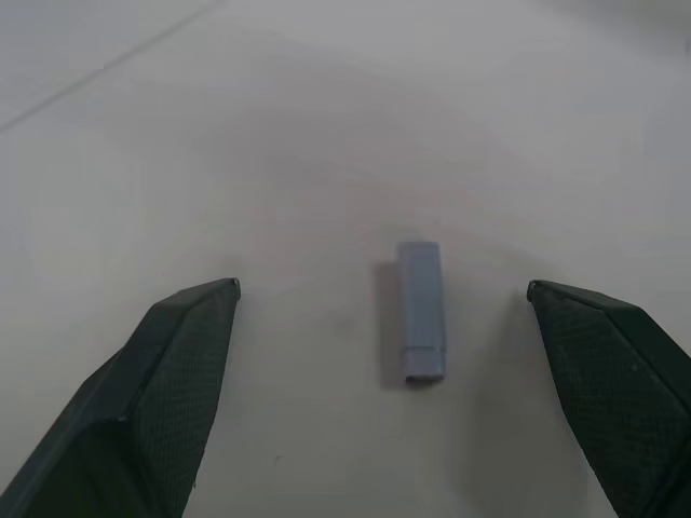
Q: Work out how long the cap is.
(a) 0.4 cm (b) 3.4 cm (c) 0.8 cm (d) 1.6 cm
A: (b) 3.4 cm
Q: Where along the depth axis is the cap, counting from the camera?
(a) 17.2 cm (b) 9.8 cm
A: (b) 9.8 cm
